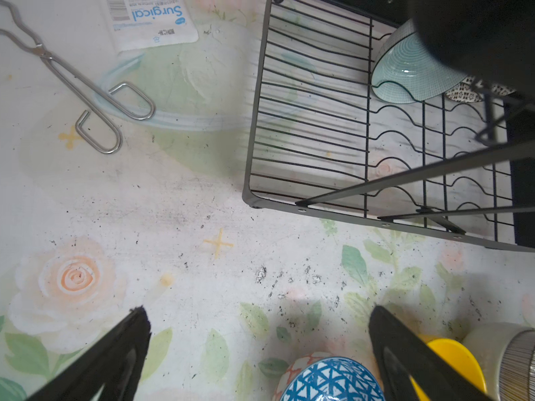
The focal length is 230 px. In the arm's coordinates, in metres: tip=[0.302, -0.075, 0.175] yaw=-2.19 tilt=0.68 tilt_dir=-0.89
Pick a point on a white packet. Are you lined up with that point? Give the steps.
White packet: pixel (144, 22)
Spot straight below the gripper: (227, 270)
Gap right in the image ≈ -0.103 m
Gap up in the image ≈ 0.265 m
Image right, in the arm's axes = (cos(yaw), sin(yaw)) = (cos(-2.19), sin(-2.19)) = (-0.580, -0.814)
Image up, in the arm's axes = (-sin(yaw), cos(yaw)) = (0.814, -0.580)
Move = gap right × image right + gap up × image up = -0.103 × (-0.580, -0.814) + 0.265 × (0.814, -0.580) = (0.275, -0.070) m
Target = tip + move = (0.302, -0.075) + (0.275, -0.070) = (0.577, -0.145) m
Length of the move = √(0.275² + (-0.070)²) = 0.284 m
Lined up (within 0.02 m)? 0.284 ≥ 0.02, so no
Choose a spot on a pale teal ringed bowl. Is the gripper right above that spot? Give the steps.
Pale teal ringed bowl: pixel (405, 64)
Spot straight below the gripper: (227, 270)
Gap right in the image ≈ 0.228 m
Gap up in the image ≈ 0.245 m
Image right, in the arm's axes = (cos(yaw), sin(yaw)) = (cos(-2.19), sin(-2.19)) = (-0.580, -0.814)
Image up, in the arm's axes = (-sin(yaw), cos(yaw)) = (0.814, -0.580)
Move = gap right × image right + gap up × image up = 0.228 × (-0.580, -0.814) + 0.245 × (0.814, -0.580) = (0.067, -0.328) m
Target = tip + move = (0.302, -0.075) + (0.067, -0.328) = (0.369, -0.403) m
Length of the move = √(0.067² + (-0.328)²) = 0.335 m
Lined up (within 0.02 m)? 0.335 ≥ 0.02, so no
